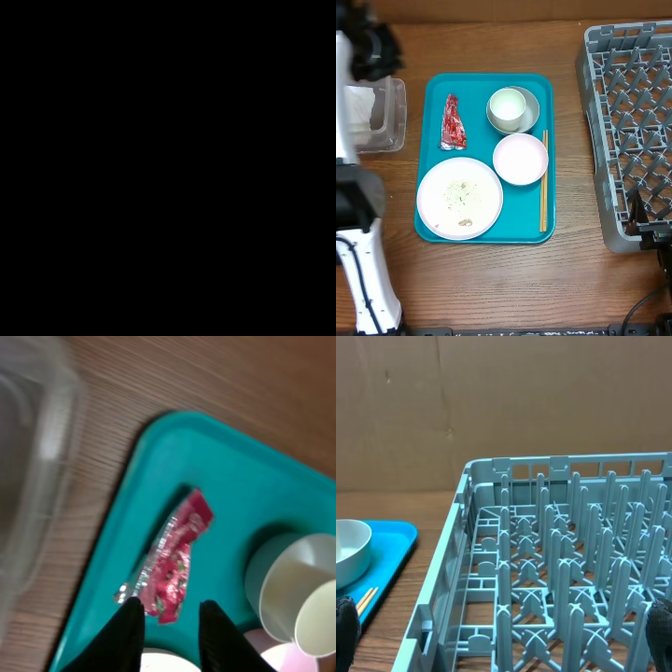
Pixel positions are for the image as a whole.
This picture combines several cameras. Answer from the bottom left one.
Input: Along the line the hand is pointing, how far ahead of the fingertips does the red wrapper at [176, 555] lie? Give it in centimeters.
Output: 16.0
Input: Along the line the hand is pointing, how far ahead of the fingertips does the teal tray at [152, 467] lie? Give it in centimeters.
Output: 19.0
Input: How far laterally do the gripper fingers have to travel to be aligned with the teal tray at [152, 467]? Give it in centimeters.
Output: left by 1.8
